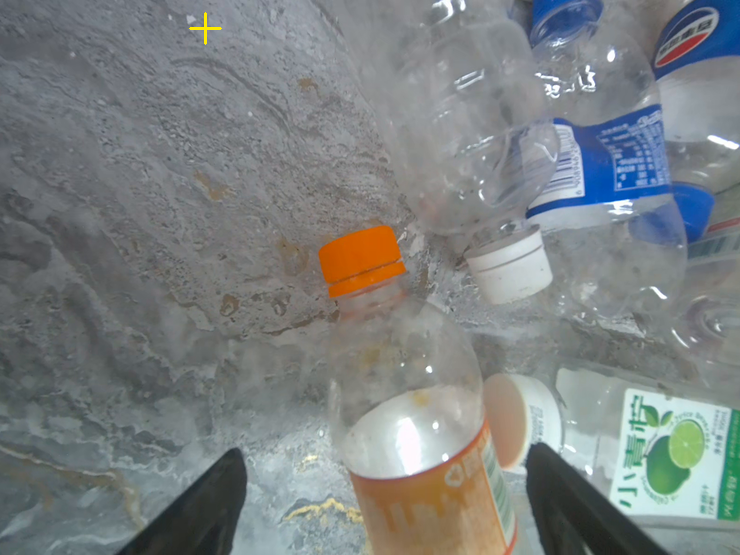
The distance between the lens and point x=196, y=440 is 13 cm.
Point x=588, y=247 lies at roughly 13 cm from the camera.
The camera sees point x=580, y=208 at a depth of 13 cm.
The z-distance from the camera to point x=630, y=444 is 13 cm.
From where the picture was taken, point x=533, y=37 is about 16 cm away.
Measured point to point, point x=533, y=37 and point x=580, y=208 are 10 cm apart.
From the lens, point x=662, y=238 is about 12 cm away.
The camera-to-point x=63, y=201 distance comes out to 13 cm.
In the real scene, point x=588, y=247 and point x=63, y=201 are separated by 21 cm, point to point.
